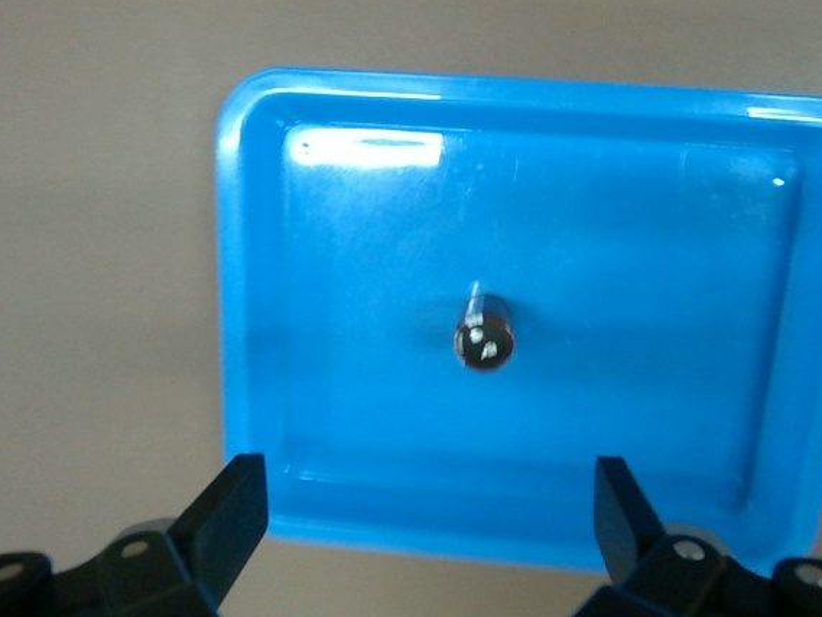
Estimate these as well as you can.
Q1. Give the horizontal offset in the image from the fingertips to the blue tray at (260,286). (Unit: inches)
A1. left: 4.1 inches

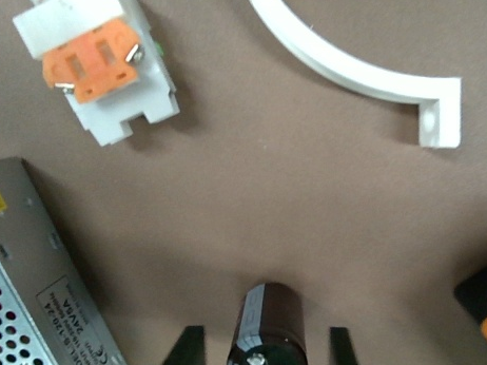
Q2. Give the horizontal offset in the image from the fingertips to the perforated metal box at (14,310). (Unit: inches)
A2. left: 3.6 inches

